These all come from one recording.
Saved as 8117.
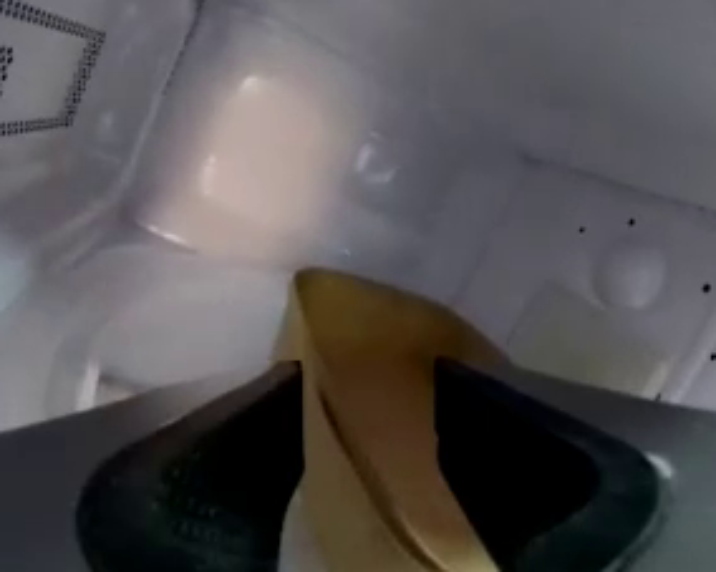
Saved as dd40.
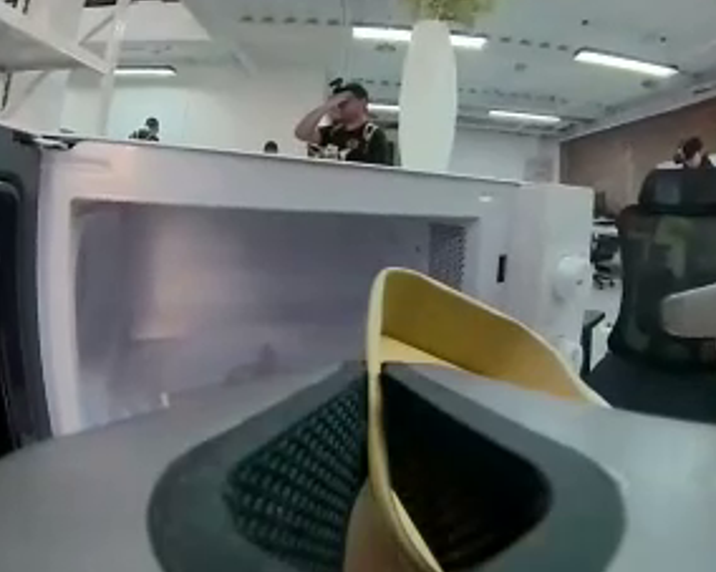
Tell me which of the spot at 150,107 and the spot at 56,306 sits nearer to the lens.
The spot at 56,306 is the nearer one.

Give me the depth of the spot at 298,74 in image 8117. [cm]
Approximately 23.7 centimeters.

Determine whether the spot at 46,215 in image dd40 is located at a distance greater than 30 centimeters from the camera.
No

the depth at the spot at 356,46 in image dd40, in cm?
Estimated at 358.7 centimeters.

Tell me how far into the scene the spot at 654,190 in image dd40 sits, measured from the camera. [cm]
I'd estimate 113.3 centimeters.

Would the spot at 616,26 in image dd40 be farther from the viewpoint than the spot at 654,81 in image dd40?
No

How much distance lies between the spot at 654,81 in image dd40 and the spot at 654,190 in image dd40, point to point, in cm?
About 362.5 centimeters apart.

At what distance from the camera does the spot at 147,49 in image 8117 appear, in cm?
17.6 centimeters, roughly.

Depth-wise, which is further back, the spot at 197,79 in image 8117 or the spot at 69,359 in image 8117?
The spot at 197,79 in image 8117 is farther.

